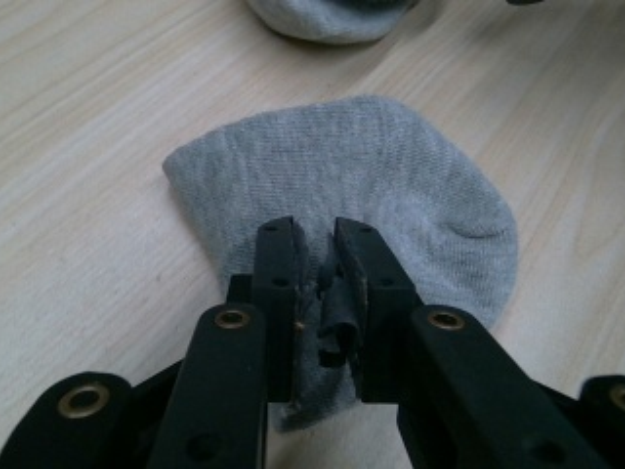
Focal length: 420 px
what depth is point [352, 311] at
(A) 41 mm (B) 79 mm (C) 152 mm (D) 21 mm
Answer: B
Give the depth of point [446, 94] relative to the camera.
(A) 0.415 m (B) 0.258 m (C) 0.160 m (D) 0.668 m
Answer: C
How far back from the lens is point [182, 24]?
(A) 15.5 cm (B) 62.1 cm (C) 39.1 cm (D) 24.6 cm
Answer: A
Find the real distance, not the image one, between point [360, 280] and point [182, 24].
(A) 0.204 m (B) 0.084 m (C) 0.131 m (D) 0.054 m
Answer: C
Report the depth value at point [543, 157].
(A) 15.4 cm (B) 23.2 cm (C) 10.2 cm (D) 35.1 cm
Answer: A
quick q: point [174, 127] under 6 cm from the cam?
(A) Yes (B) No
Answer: B
